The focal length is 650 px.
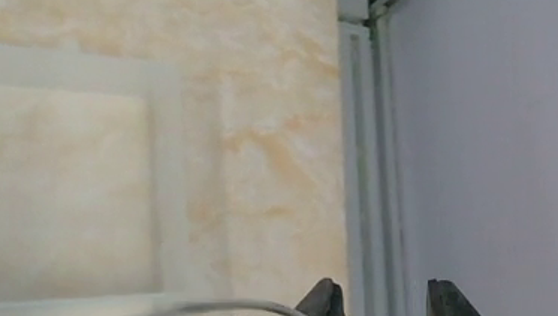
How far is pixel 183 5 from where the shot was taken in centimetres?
51.3

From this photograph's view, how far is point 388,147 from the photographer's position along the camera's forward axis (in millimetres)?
577

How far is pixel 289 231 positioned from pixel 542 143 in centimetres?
19.6

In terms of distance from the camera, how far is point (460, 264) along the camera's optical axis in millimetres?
498

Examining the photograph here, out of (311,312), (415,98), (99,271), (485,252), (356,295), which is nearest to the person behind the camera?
(311,312)

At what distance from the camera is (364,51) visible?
23.19 inches

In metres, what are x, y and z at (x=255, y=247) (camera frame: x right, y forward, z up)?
(-0.015, 0.476, -0.065)

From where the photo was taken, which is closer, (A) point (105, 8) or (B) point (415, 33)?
(A) point (105, 8)

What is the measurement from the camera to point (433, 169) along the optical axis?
54.5cm

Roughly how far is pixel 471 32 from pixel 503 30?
0.130 ft

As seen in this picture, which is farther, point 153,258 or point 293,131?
point 293,131

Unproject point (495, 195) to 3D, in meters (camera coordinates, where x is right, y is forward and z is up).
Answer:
(0.163, 0.467, -0.028)

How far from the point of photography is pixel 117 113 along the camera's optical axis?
0.468 metres

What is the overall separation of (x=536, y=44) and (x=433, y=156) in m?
0.141

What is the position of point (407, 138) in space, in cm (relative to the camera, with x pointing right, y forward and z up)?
(11.9, 58.5, 1.8)

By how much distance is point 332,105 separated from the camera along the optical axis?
21.15 inches

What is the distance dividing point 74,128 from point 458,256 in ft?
0.964

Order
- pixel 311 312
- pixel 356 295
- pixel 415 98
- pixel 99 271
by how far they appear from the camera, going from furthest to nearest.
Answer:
1. pixel 415 98
2. pixel 356 295
3. pixel 99 271
4. pixel 311 312

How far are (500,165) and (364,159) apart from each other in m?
0.126

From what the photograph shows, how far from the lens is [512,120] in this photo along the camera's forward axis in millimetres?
459

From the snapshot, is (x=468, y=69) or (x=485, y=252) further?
(x=468, y=69)

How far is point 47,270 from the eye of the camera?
0.421 metres

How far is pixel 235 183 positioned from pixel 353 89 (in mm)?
149
